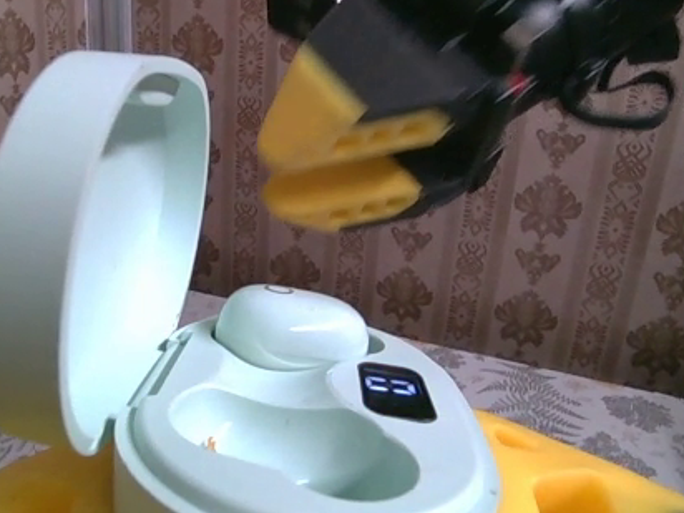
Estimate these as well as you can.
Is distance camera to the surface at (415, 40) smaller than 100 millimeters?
no
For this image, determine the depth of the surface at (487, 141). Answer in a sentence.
Its depth is about 251 millimeters.
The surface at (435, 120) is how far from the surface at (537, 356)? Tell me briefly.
Best guess: 609 millimeters.
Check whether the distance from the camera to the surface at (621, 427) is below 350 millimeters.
no
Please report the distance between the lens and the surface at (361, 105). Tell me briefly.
About 207 millimeters.
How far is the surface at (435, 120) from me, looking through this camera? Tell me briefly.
219 millimeters.
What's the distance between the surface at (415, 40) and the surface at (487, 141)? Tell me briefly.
Around 52 millimeters.
